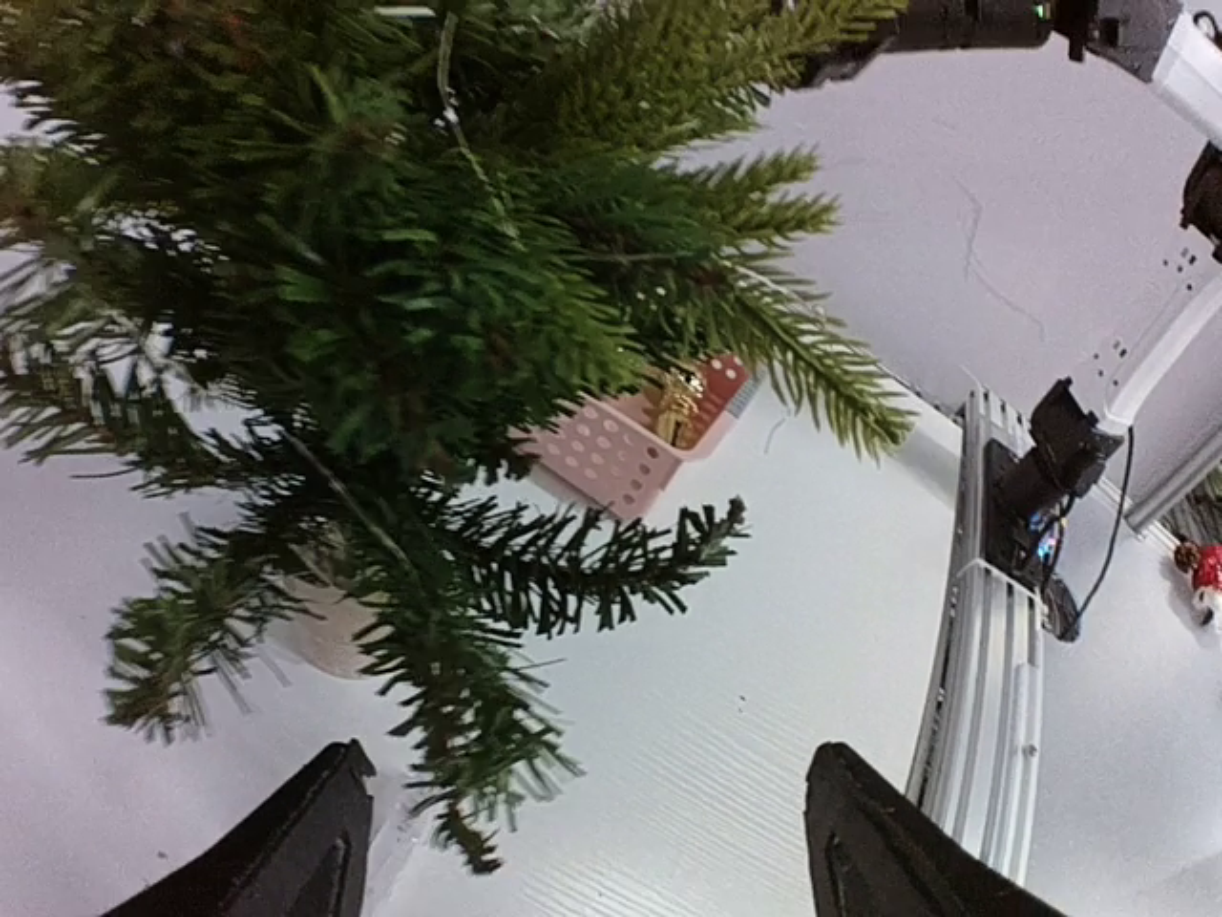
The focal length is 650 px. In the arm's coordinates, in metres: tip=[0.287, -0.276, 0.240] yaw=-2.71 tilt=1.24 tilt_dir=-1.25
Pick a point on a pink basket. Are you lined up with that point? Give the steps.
Pink basket: pixel (600, 449)
Where the gripper would land, going straight down: (445, 893)
Gap right in the image ≈ 0.058 m
Gap up in the image ≈ 0.256 m
Image right, in the arm's axes = (cos(yaw), sin(yaw)) = (cos(-2.71), sin(-2.71)) = (-0.908, -0.418)
Image up, in the arm's axes = (-sin(yaw), cos(yaw)) = (0.418, -0.908)
Move = gap right × image right + gap up × image up = 0.058 × (-0.908, -0.418) + 0.256 × (0.418, -0.908) = (0.054, -0.257) m
Goal = tip + move = (0.287, -0.276) + (0.054, -0.257) = (0.341, -0.533) m
Length of the move = √(0.054² + (-0.257)²) = 0.263 m
Lined up (within 0.02 m)? 0.263 ≥ 0.02, so no
